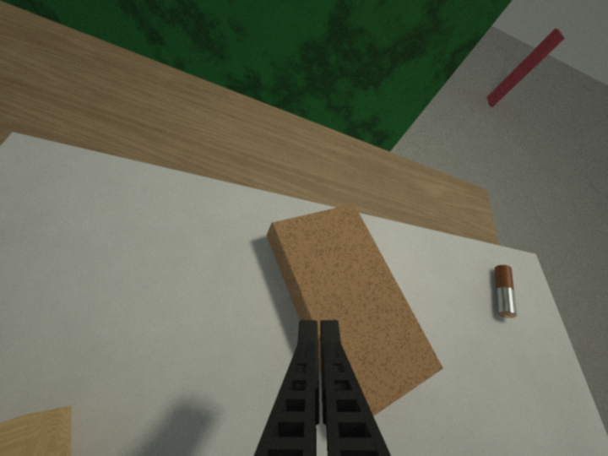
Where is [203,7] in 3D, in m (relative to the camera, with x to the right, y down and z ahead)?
(-0.187, -0.412, 0.513)

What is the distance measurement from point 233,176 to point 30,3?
0.720 meters

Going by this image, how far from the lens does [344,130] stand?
68.8cm

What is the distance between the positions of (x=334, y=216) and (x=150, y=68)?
0.237 metres

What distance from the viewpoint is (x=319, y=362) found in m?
0.184

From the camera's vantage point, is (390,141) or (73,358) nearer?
(73,358)

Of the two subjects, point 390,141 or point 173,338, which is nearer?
point 173,338

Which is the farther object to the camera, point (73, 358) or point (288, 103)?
point (288, 103)

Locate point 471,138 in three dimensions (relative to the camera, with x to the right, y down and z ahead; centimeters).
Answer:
(129.8, -69.6, 212.7)

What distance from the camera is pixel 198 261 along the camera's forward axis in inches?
7.78

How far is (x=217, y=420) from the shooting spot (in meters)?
0.159

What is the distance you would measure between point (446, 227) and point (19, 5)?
91.5 cm

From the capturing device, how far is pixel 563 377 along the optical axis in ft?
0.808

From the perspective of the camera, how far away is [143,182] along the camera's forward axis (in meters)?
0.213

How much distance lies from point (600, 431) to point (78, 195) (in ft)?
1.493

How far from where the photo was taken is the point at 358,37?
51.1 centimetres

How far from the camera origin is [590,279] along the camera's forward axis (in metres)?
1.751
